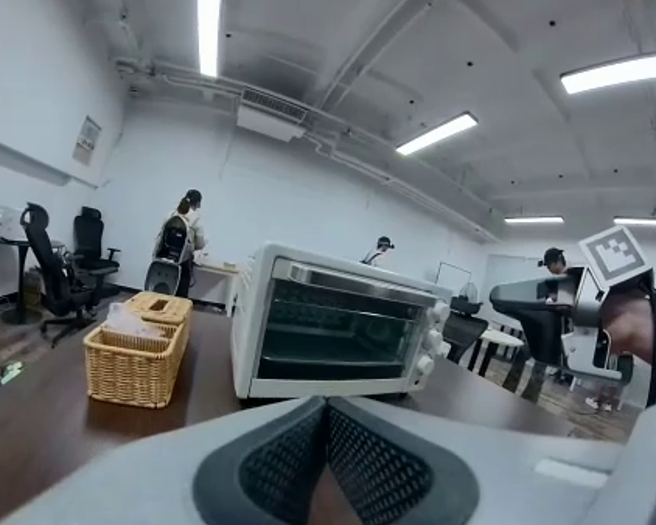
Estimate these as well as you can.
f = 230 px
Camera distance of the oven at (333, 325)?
The oven at (333, 325) sits about 61.4 centimetres away.
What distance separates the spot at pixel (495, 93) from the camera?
Depth: 238.3 centimetres.
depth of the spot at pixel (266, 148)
Roughly 354.3 centimetres from the viewpoint.
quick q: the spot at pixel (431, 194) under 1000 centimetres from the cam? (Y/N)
Y
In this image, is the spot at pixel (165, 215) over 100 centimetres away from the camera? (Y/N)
Y
